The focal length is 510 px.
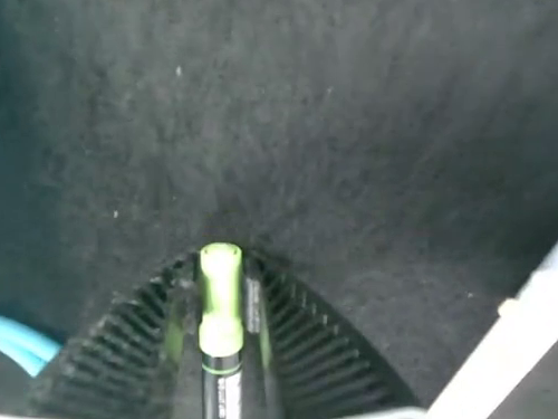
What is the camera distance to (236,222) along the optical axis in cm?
12.7

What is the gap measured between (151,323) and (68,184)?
0.142 feet

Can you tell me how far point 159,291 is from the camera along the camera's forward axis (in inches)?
4.39

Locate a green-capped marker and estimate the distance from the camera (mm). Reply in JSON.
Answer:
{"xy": [220, 304], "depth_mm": 122}

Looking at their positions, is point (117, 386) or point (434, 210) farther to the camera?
point (434, 210)

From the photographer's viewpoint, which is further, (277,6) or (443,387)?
(443,387)

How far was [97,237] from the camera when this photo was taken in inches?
5.12

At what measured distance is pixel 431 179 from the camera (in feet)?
0.39

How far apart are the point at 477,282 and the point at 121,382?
92 millimetres

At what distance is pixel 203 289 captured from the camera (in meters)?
0.12

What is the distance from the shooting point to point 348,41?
10.3 centimetres

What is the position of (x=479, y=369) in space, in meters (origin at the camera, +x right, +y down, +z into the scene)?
(0.057, 0.045, 0.148)

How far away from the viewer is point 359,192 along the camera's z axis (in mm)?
121

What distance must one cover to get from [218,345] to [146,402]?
1.50 inches

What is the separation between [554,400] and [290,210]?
0.345ft

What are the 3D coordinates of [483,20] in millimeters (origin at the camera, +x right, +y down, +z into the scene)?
(39, -36, 100)

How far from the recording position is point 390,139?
11.4 centimetres

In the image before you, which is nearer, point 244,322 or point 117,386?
point 117,386
